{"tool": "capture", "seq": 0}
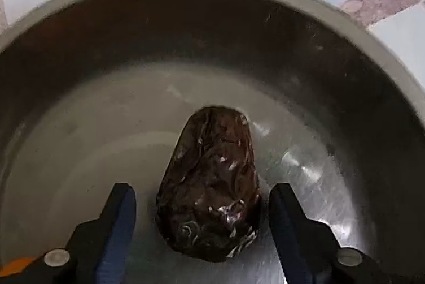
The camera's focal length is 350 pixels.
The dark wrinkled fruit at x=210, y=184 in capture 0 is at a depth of 10.7 cm.
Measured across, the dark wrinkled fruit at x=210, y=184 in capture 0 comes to 3.4 cm.
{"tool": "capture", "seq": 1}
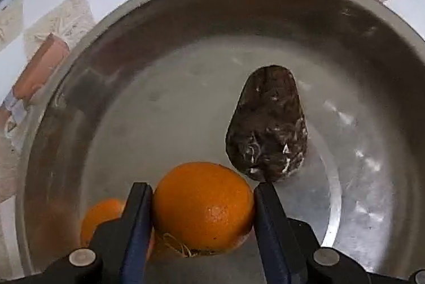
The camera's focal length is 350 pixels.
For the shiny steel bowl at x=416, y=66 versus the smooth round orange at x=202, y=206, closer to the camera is the smooth round orange.
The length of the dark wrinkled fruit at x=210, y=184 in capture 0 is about 5.4 cm.
